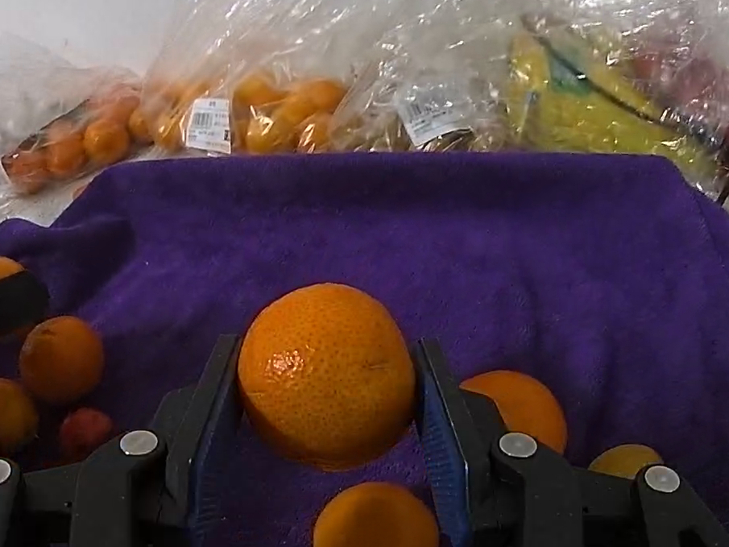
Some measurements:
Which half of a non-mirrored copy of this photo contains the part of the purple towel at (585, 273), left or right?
Right.
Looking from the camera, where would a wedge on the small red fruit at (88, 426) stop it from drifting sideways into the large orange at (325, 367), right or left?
Right.
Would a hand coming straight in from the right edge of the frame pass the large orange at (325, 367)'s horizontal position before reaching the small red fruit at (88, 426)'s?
Yes.
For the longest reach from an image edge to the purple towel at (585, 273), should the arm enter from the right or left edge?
Left.
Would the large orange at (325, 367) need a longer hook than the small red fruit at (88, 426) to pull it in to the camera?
No.
